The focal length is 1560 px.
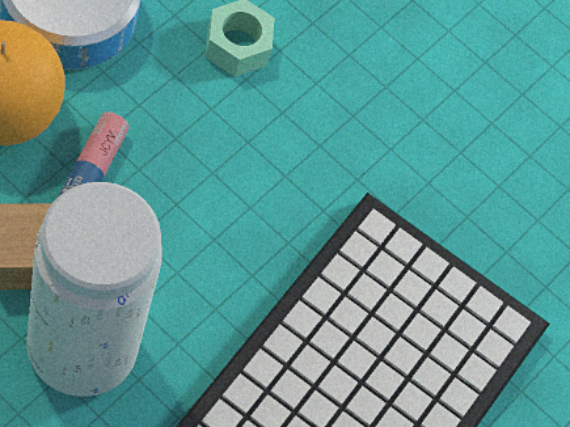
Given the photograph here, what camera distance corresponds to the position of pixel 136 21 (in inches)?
37.65

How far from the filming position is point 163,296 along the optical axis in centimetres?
88.6

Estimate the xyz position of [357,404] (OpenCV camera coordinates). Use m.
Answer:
(0.040, 0.105, 0.860)

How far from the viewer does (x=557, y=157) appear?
3.198 feet

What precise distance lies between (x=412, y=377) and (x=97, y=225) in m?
0.229

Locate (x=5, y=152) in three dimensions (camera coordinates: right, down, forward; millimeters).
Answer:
(-164, -36, 909)

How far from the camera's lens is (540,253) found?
0.943 m

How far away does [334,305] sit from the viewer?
2.912ft

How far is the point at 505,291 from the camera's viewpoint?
2.995ft

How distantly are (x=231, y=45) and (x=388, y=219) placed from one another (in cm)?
14.3

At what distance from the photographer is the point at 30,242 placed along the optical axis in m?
0.852

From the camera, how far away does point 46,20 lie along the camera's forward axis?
35.92 inches

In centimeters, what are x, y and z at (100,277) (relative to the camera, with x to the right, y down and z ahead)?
(-8.6, 3.0, 72.2)

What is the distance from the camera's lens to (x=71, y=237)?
72.8 cm
